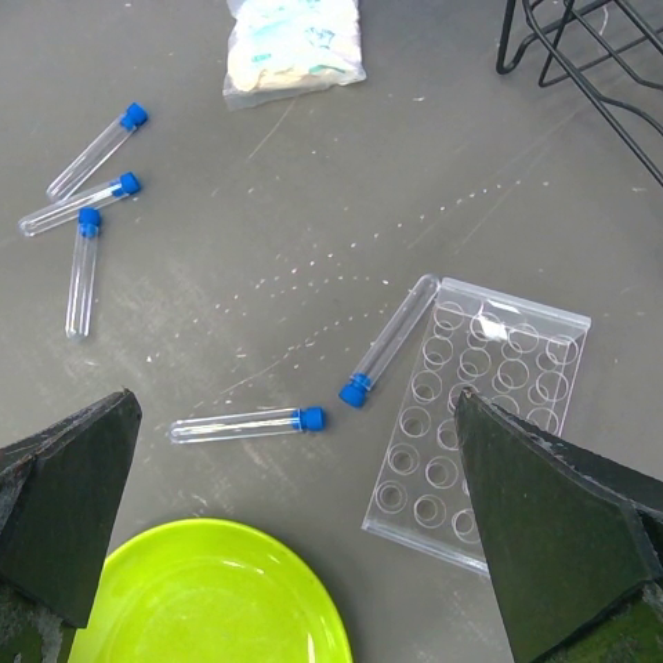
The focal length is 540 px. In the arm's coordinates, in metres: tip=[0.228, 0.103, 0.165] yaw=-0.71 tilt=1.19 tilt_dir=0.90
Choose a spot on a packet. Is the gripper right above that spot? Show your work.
Packet: at (292, 42)
Going straight down, the gripper lands at: (330, 460)
Gap right in the picture ~ -0.020 m
Gap up in the picture ~ 0.265 m
Picture right, in the arm's axes = (cos(yaw), sin(yaw)) = (cos(-0.71), sin(-0.71)) = (0.758, -0.652)
Picture up, in the arm's axes = (-sin(yaw), cos(yaw)) = (0.652, 0.758)
Move = gap right * picture right + gap up * picture up = -0.020 * (0.758, -0.652) + 0.265 * (0.652, 0.758) = (0.158, 0.214) m
New position = tip + move = (0.228, 0.103) + (0.158, 0.214) = (0.386, 0.317) m
Distance to move = sqrt(0.158**2 + 0.214**2) = 0.266 m
Lined up (within 0.02 m)? 0.266 >= 0.02, so no
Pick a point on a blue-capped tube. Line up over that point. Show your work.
Blue-capped tube: at (247, 424)
Going straight down, the gripper lands at: (330, 460)
Gap right in the picture ~ -0.047 m
Gap up in the picture ~ 0.021 m
Picture right, in the arm's axes = (cos(yaw), sin(yaw)) = (cos(-0.71), sin(-0.71)) = (0.758, -0.652)
Picture up, in the arm's axes = (-sin(yaw), cos(yaw)) = (0.652, 0.758)
Move = gap right * picture right + gap up * picture up = -0.047 * (0.758, -0.652) + 0.021 * (0.652, 0.758) = (-0.022, 0.047) m
New position = tip + move = (0.228, 0.103) + (-0.022, 0.047) = (0.206, 0.150) m
Distance to move = sqrt((-0.022)**2 + 0.047**2) = 0.052 m
Lined up before the move (within 0.02 m)? 0.052 >= 0.02, so no
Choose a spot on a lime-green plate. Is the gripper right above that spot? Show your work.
Lime-green plate: at (214, 596)
Going straight down, the gripper lands at: (330, 460)
Gap right in the picture ~ -0.061 m
Gap up in the picture ~ -0.068 m
Picture right, in the arm's axes = (cos(yaw), sin(yaw)) = (cos(-0.71), sin(-0.71)) = (0.758, -0.652)
Picture up, in the arm's axes = (-sin(yaw), cos(yaw)) = (0.652, 0.758)
Move = gap right * picture right + gap up * picture up = -0.061 * (0.758, -0.652) + (-0.068) * (0.652, 0.758) = (-0.091, -0.012) m
New position = tip + move = (0.228, 0.103) + (-0.091, -0.012) = (0.137, 0.091) m
Distance to move = sqrt((-0.091)**2 + (-0.012)**2) = 0.092 m
Lined up (within 0.02 m)? 0.092 >= 0.02, so no
